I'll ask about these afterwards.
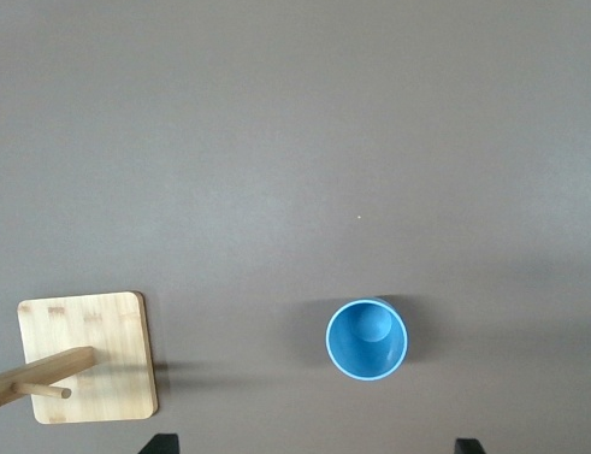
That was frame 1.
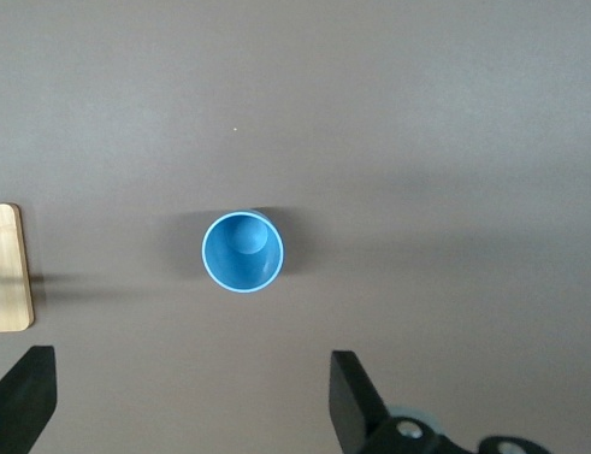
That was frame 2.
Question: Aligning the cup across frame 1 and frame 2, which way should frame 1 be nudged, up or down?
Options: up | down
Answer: up

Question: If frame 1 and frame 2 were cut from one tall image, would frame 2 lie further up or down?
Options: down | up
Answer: down

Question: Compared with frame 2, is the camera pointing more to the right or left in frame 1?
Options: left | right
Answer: left

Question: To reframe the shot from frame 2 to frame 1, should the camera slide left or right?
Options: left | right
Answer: left

